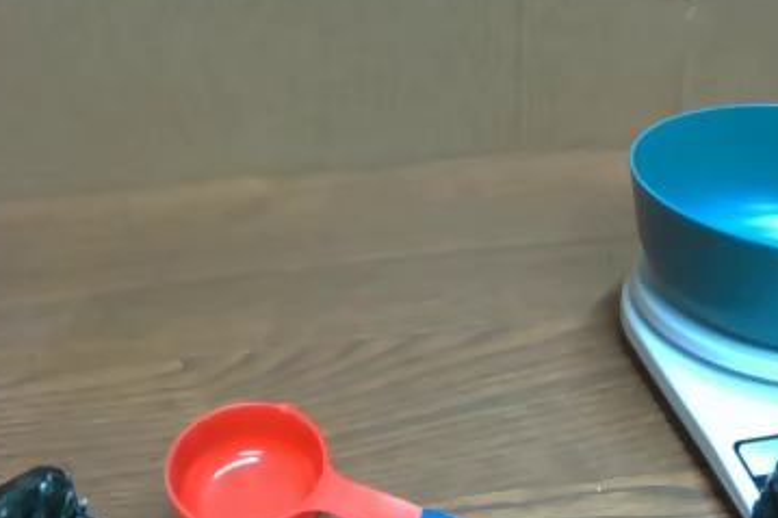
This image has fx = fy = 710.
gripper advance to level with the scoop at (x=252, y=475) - 0.159 meters
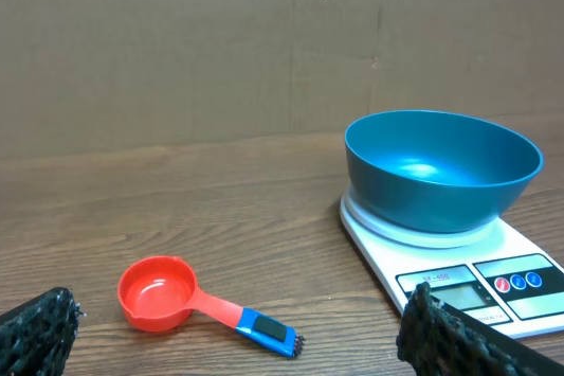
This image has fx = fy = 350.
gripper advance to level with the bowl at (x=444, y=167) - 0.290 meters
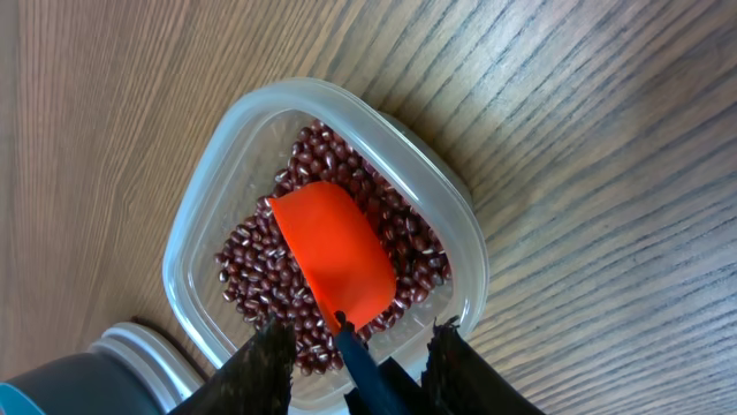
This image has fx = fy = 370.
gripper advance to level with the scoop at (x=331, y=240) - 0.056 meters
